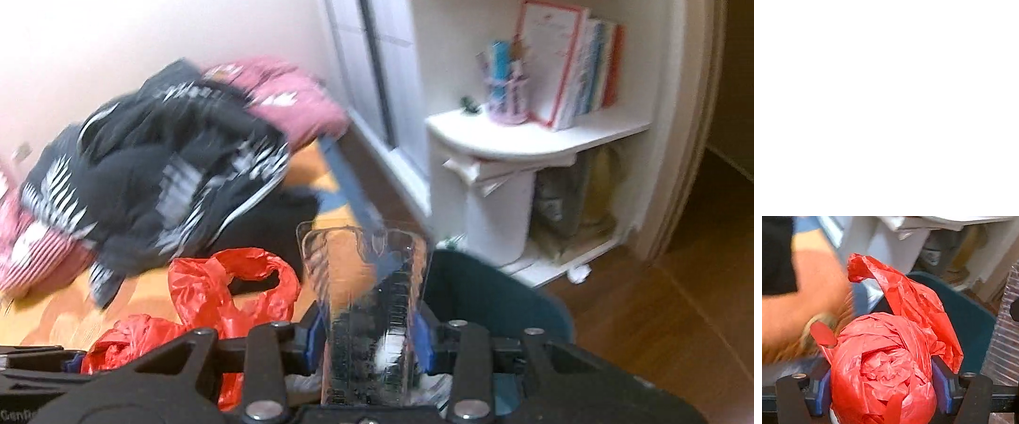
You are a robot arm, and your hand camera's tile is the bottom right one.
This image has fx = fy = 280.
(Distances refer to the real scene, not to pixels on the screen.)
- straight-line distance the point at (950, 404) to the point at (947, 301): 430 mm
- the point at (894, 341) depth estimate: 134 mm
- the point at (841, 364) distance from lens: 125 mm
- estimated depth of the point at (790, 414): 74 mm
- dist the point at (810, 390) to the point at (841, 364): 25 mm
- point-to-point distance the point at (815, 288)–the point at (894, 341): 375 mm
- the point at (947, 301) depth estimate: 519 mm
